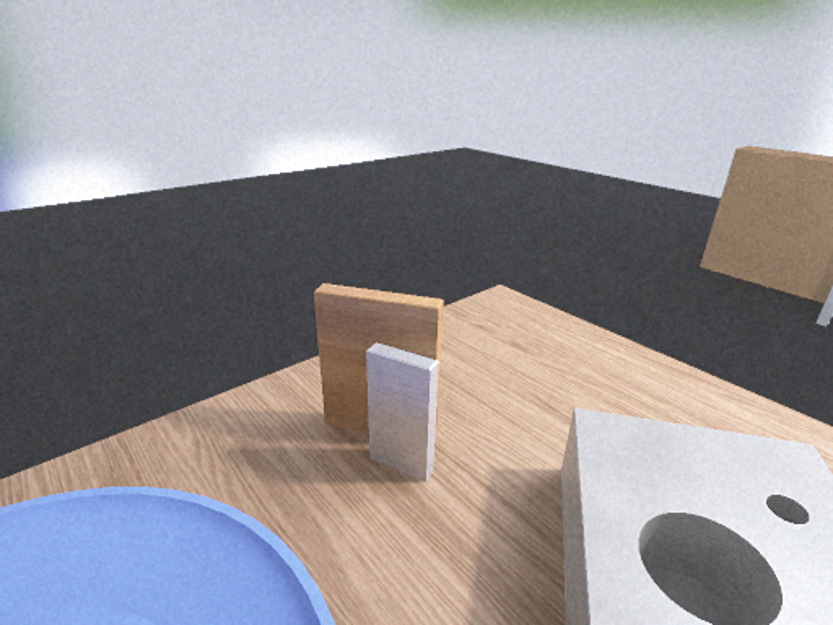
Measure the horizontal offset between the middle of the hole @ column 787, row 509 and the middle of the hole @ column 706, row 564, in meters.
approximately 0.06 m
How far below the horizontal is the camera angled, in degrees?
approximately 28 deg
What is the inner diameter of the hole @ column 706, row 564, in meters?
approximately 0.05 m
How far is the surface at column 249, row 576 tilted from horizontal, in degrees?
approximately 24 deg
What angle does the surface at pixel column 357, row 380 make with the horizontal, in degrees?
approximately 90 deg
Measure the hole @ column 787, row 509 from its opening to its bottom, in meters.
approximately 0.01 m
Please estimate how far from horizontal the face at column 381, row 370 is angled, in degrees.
approximately 90 deg
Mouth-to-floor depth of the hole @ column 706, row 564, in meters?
approximately 0.04 m
